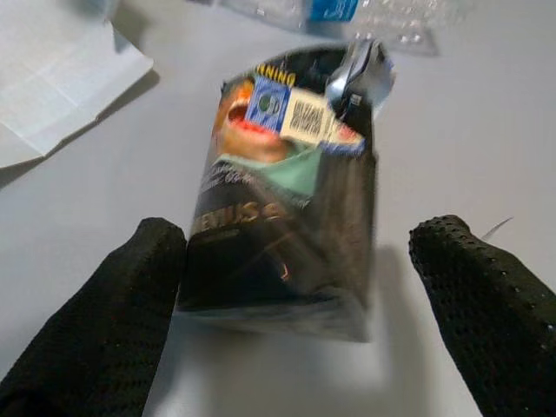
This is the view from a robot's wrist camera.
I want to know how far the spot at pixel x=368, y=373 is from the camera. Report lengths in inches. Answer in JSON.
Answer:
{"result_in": 4.4}
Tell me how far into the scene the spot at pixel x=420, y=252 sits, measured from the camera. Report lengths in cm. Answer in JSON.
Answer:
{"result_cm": 9.5}
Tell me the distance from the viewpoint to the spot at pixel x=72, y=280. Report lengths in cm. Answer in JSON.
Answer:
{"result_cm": 10.9}
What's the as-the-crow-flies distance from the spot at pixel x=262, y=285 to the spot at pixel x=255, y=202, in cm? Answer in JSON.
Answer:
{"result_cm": 2.3}
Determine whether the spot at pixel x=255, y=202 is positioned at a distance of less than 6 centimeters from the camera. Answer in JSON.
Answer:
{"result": false}
